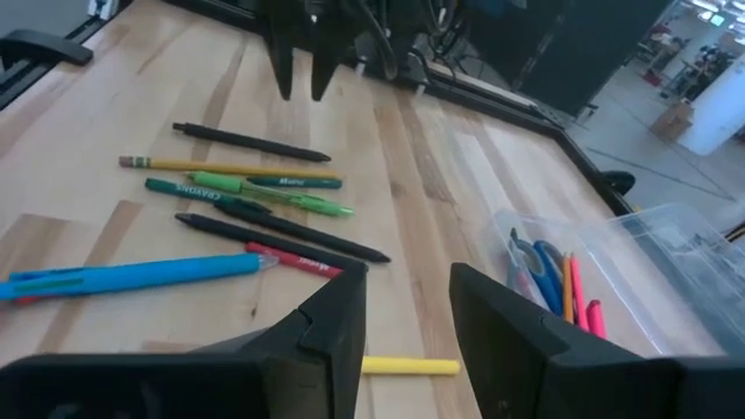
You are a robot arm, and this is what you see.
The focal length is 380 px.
gap fingertips the green pen at (x=221, y=182):
0.24 m.
the yellow pencil at (x=128, y=161) sideways distance from gripper:
0.20 m to the left.
depth to the yellow pencil at (x=128, y=161):
0.28 m.
